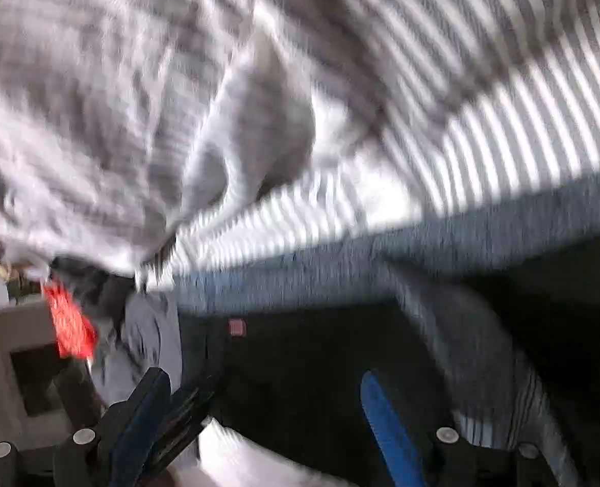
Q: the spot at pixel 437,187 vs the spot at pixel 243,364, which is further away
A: the spot at pixel 243,364
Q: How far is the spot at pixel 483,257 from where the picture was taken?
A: approximately 15.0 cm
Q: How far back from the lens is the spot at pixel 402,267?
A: approximately 18.7 cm
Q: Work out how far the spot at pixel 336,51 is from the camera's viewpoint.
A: approximately 12.4 cm
